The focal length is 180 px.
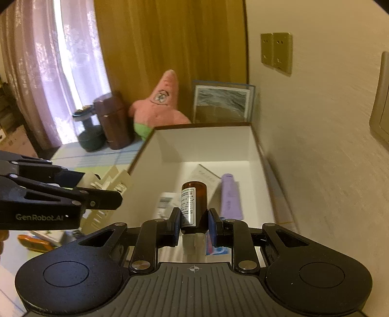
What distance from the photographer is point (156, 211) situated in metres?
0.348

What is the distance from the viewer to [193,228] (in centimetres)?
12.0

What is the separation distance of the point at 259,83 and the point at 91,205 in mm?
535

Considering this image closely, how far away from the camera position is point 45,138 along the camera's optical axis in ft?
5.282

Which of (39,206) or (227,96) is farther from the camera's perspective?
(227,96)

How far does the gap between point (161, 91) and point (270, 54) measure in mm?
352

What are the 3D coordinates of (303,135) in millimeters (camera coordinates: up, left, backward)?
(61, -198, -282)

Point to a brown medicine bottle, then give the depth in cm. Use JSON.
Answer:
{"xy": [193, 205], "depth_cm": 13.3}

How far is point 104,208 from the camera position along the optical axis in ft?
0.481

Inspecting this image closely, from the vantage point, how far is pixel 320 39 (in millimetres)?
162

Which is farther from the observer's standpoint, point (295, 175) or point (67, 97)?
point (67, 97)

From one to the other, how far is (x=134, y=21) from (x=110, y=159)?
1.597 ft

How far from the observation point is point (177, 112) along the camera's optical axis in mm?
554

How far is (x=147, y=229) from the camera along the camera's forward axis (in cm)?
8.2

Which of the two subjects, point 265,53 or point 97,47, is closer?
point 265,53

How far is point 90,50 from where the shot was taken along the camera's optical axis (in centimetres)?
111.8

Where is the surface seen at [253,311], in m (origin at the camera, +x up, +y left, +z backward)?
(-0.038, -0.016, -0.036)

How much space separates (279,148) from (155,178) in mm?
313
